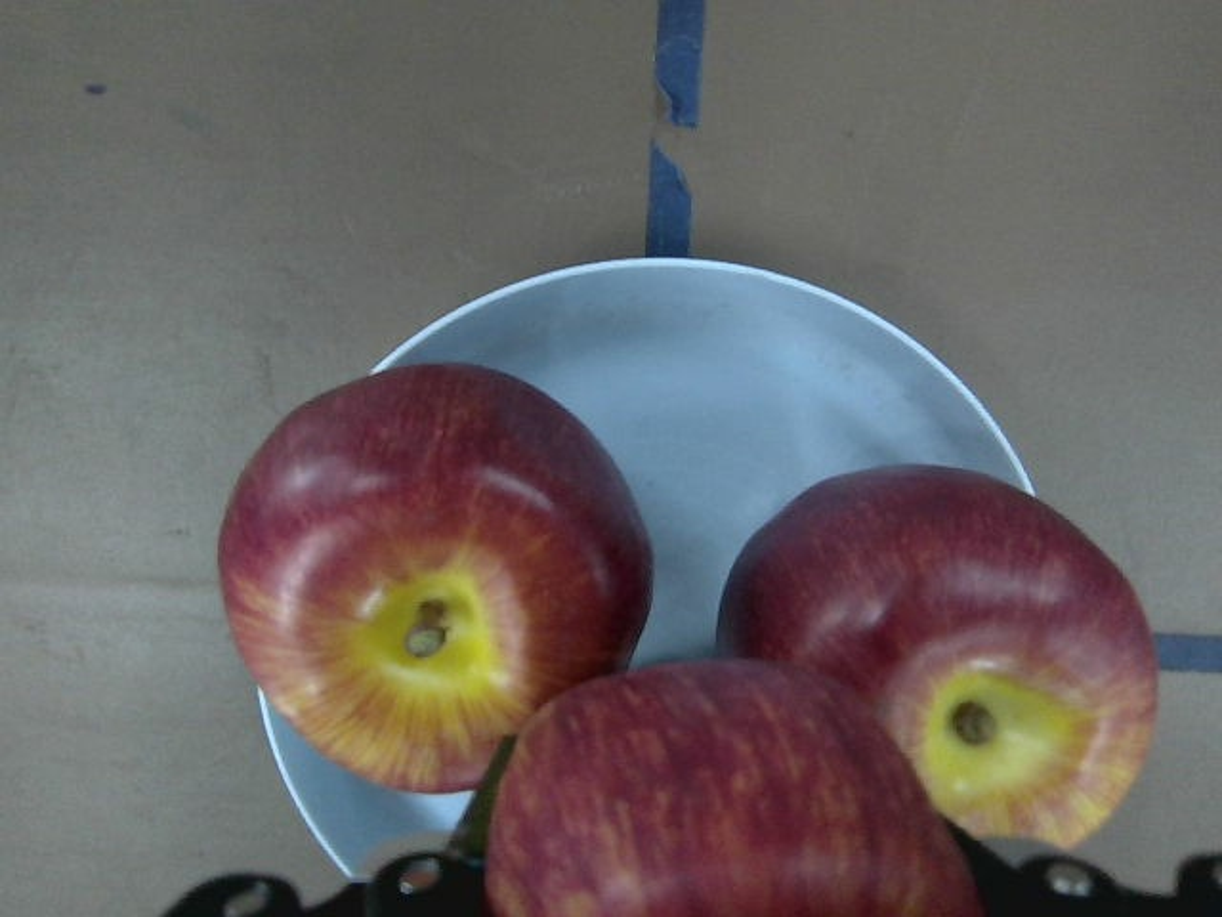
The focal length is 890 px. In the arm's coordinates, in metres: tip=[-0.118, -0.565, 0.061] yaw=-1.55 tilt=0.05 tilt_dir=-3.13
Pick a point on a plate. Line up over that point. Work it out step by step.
Plate: pixel (736, 383)
Spot straight below the gripper: (663, 658)
Gap right in the picture ≈ 0.016 m
Gap up in the picture ≈ 0.067 m
Picture right, in the arm's axes = (cos(yaw), sin(yaw)) = (cos(-1.55), sin(-1.55)) = (0.021, -1.000)
Picture up, in the arm's axes = (-sin(yaw), cos(yaw)) = (1.000, 0.021)
Move = gap right × picture right + gap up × picture up = 0.016 × (0.021, -1.000) + 0.067 × (1.000, 0.021) = (0.067, -0.015) m
New position = tip + move = (-0.118, -0.565) + (0.067, -0.015) = (-0.051, -0.580) m
Distance to move = √(0.067² + (-0.015)²) = 0.069 m
Lined up to begin with (within 0.02 m)? 0.069 ≥ 0.02, so no
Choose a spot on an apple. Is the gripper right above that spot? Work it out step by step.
Apple: pixel (434, 554)
Spot straight below the gripper: (663, 658)
Gap right in the picture ≈ -0.040 m
Gap up in the picture ≈ 0.046 m
Picture right, in the arm's axes = (cos(yaw), sin(yaw)) = (cos(-1.55), sin(-1.55)) = (0.021, -1.000)
Picture up, in the arm's axes = (-sin(yaw), cos(yaw)) = (1.000, 0.021)
Move = gap right × picture right + gap up × picture up = -0.040 × (0.021, -1.000) + 0.046 × (1.000, 0.021) = (0.045, 0.041) m
New position = tip + move = (-0.118, -0.565) + (0.045, 0.041) = (-0.073, -0.524) m
Distance to move = √(0.045² + 0.041²) = 0.061 m
Lined up (within 0.02 m)? 0.061 ≥ 0.02, so no
